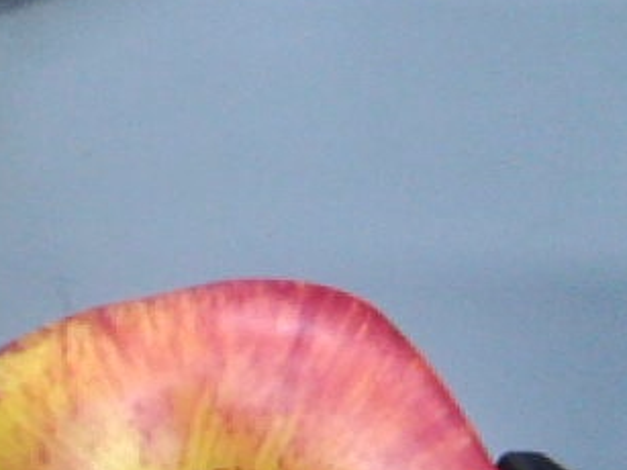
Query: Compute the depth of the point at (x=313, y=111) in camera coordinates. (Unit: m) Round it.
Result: About 1.62 m
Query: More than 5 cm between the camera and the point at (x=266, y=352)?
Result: Yes
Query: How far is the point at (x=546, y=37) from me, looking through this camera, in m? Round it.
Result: About 1.78 m
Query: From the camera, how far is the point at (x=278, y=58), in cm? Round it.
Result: About 169 cm
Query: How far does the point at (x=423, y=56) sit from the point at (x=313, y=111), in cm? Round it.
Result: About 23 cm
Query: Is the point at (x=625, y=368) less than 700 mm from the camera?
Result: No
